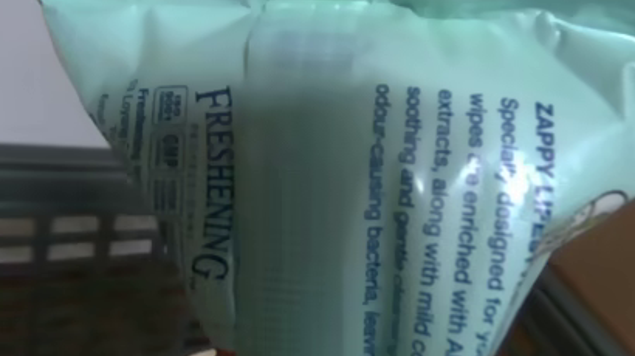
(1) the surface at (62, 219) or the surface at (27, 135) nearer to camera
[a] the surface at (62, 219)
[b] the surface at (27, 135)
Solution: a
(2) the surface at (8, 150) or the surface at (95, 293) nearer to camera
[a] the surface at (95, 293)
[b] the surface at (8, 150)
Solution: b
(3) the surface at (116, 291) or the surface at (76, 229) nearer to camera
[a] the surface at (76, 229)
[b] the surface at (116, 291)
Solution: a
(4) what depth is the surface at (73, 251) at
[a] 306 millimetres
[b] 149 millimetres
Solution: a
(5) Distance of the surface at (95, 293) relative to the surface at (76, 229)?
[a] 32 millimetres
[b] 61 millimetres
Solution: b
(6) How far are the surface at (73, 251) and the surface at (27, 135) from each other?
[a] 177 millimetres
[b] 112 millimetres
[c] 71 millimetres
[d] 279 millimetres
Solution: a
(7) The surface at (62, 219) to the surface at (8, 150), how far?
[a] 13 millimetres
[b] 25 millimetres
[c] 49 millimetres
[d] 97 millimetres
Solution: c
